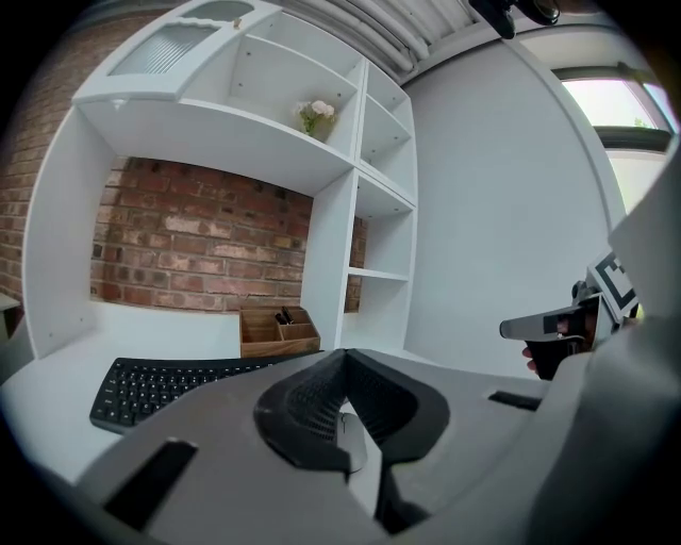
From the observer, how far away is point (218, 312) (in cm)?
45.0

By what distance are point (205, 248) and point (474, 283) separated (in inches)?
40.47

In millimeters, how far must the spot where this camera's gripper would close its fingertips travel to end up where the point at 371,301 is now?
536

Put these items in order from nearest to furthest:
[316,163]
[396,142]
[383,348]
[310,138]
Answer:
[310,138] → [316,163] → [383,348] → [396,142]

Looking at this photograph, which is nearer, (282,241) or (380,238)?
(282,241)

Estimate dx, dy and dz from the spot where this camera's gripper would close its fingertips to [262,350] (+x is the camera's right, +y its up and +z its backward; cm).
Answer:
(-18.2, -12.2, -20.0)

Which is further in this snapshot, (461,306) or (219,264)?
(461,306)

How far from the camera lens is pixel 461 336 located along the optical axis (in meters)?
0.60

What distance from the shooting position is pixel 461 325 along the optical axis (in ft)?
1.99

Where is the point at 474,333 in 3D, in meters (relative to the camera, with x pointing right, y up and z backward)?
(0.568, -0.272, -0.554)

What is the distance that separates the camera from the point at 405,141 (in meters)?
0.54

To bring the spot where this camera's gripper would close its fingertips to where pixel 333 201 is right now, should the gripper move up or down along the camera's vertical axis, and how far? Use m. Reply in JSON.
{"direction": "up", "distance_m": 0.244}

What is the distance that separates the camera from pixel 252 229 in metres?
0.51

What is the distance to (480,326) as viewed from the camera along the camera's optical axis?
1.762ft

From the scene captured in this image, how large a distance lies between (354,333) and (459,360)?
509 mm

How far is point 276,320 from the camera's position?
0.40 m

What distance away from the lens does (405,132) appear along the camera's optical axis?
50.4 centimetres

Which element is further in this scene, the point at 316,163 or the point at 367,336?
the point at 367,336

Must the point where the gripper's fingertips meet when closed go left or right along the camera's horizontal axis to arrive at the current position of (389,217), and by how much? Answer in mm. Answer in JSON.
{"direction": "right", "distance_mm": 178}

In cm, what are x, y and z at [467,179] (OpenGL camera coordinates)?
(61.8, 45.2, -61.1)

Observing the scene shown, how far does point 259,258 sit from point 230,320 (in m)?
0.23

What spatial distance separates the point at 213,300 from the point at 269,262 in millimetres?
233

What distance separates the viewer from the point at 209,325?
373mm

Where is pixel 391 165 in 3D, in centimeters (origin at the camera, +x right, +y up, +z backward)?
(20.9, 45.3, -60.4)

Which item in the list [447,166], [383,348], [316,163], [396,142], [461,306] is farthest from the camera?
[447,166]

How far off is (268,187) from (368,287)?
1.795ft

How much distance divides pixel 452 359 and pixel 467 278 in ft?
1.25
